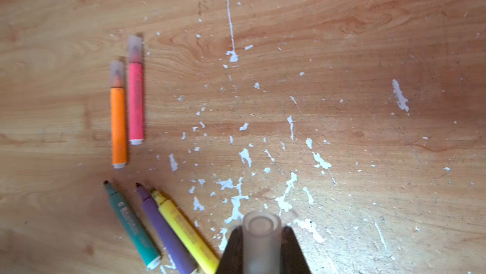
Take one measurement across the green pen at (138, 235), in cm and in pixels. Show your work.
Physical span ≈ 12.2 cm
Edge pixels: (106, 180), (157, 266)
Apparent span = sqrt((157 - 106)^2 + (266 - 180)^2) = 100 px
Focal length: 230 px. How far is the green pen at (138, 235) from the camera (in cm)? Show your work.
Depth = focal length * physical span / apparent span = 230 * 12.2 / 100 = 28.1 cm
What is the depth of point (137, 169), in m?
0.304
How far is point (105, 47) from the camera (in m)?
0.348
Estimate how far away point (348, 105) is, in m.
0.225
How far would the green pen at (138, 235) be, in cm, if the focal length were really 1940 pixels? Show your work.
Depth = focal length * physical span / apparent span = 1940 * 12.2 / 100 = 236.7 cm
